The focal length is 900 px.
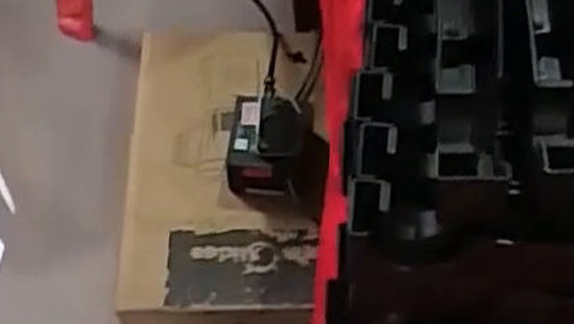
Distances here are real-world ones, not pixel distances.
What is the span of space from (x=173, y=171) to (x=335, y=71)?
0.340 m

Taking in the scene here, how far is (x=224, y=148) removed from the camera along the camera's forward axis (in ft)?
2.874

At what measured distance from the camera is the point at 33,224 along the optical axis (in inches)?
63.50

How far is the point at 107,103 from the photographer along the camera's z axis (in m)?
1.328

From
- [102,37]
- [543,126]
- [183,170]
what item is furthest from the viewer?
[102,37]

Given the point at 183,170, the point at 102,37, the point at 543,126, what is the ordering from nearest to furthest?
the point at 543,126 → the point at 183,170 → the point at 102,37

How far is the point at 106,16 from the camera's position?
124.9 cm

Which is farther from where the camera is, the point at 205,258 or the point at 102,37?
the point at 102,37

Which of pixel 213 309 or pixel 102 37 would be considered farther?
pixel 102 37

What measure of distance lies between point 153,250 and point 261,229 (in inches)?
3.93

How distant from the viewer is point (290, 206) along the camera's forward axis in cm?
83.5

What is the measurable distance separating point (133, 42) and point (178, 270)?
19.26 inches

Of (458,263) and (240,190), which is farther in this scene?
(240,190)

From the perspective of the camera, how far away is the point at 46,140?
1.570 m

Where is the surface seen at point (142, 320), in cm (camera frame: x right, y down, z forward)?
(-12.5, 13.8, 78.7)

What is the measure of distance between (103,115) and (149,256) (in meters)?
0.584

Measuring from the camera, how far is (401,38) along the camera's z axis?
0.366 meters

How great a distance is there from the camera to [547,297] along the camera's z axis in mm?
334

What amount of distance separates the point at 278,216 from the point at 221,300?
10.3 centimetres

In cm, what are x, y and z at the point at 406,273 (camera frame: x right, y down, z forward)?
(4.5, 4.1, 33.3)

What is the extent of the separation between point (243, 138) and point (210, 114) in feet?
0.296

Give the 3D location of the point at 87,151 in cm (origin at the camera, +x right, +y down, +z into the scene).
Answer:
(-31.3, -1.7, 142.5)

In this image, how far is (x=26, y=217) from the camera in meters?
1.643
